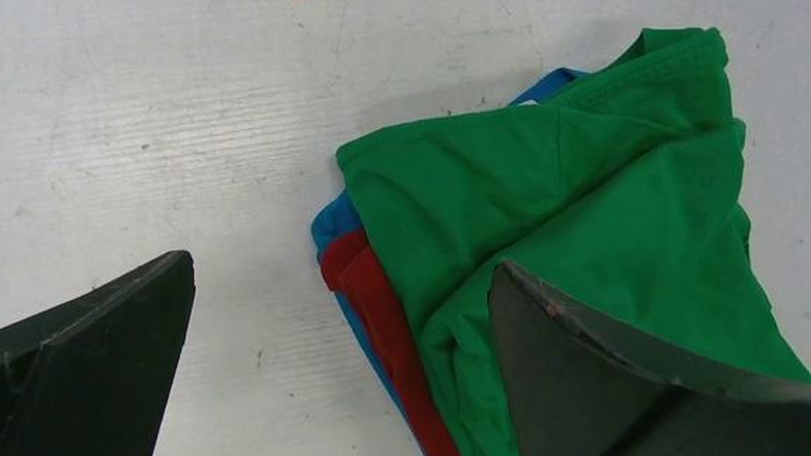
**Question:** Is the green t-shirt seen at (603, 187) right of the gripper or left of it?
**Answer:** right

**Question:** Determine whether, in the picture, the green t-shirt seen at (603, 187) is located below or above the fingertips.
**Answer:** above

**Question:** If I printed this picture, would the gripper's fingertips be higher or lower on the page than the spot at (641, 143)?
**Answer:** lower

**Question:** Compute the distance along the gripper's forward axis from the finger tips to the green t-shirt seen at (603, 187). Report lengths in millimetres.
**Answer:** 99 mm

